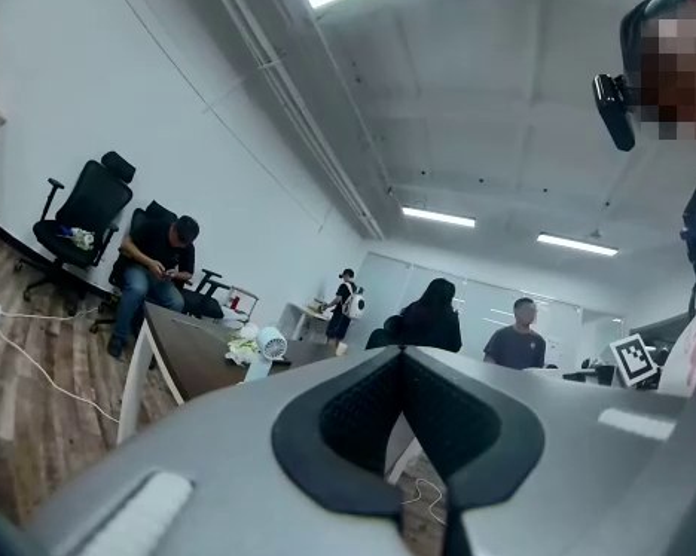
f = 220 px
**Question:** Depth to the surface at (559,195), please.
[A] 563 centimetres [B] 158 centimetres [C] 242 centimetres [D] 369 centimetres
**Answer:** C

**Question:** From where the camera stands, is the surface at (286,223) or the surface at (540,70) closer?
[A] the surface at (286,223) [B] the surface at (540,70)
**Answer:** B

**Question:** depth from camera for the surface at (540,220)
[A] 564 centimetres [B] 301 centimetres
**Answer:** B

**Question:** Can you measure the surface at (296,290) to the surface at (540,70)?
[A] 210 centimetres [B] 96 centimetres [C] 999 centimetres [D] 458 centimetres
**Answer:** D

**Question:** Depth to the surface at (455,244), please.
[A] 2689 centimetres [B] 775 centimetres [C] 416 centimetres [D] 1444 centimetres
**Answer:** C

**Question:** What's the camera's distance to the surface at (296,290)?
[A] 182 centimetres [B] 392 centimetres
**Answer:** B

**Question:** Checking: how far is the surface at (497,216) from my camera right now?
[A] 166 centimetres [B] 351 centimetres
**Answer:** B

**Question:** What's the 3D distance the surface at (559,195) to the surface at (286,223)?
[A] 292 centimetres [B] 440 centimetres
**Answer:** B

